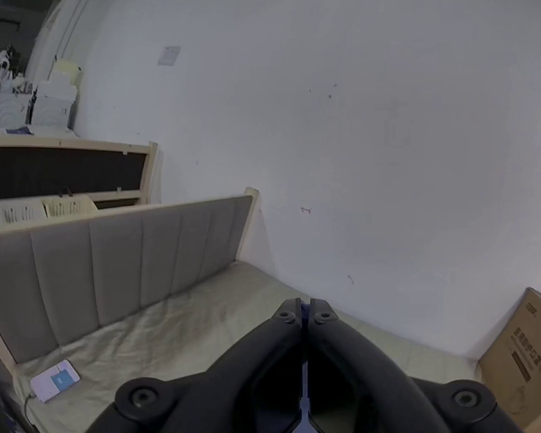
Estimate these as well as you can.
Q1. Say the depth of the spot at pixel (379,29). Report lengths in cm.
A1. 79 cm

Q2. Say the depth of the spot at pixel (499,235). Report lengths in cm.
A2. 70 cm

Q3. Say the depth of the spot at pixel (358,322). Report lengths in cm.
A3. 100 cm

